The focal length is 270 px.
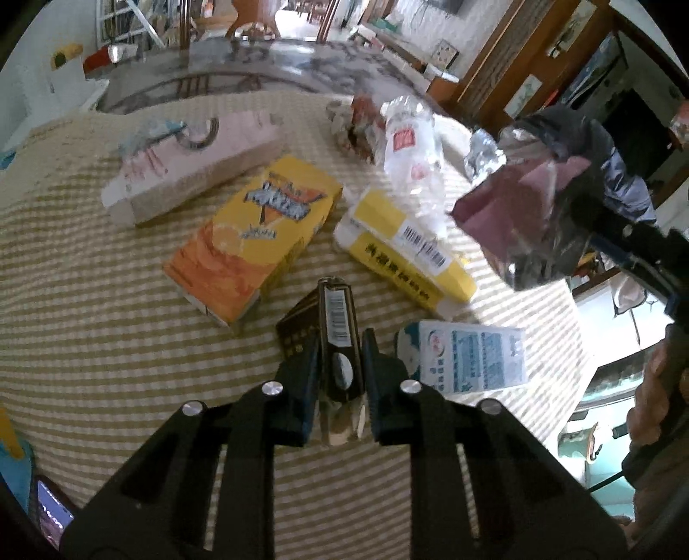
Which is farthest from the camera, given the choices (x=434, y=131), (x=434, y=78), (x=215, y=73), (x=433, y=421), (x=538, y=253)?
(x=434, y=78)

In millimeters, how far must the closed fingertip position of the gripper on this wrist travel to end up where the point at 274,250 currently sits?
67

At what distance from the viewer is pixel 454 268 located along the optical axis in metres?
0.186

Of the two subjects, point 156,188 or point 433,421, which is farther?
point 156,188

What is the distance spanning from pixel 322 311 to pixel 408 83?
56.5cm

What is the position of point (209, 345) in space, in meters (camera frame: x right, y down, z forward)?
(-0.087, 0.049, 0.151)

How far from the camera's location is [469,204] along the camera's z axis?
14.3 cm

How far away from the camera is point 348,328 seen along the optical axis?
4.50 inches

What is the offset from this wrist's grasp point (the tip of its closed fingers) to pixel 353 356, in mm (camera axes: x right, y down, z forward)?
(4, 1, -26)

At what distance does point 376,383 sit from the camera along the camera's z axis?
0.268ft

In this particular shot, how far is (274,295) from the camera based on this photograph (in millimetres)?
179

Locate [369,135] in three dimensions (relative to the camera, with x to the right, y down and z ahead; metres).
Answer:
(0.025, -0.129, 0.230)

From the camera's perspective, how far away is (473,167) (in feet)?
0.988

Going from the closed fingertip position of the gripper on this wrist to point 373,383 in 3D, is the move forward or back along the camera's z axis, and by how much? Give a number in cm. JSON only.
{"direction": "back", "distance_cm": 4.9}

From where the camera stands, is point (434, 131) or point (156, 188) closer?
point (156, 188)

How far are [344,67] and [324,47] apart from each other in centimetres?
14.0

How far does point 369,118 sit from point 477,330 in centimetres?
22.3

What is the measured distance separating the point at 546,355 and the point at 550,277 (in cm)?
18.5

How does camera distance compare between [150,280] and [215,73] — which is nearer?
[150,280]

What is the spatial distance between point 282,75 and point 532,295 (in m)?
0.480

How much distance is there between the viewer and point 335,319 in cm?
11.7

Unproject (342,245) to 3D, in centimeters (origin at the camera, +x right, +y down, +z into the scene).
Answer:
(-0.1, -1.9, 20.2)

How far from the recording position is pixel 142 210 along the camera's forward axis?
144mm

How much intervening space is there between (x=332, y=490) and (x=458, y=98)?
293.0 cm

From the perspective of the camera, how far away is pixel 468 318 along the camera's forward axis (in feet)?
0.721

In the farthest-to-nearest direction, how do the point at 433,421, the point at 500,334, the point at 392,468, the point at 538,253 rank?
the point at 500,334
the point at 392,468
the point at 538,253
the point at 433,421

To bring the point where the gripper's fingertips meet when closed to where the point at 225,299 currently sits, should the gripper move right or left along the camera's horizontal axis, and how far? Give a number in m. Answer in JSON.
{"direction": "left", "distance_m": 0.063}
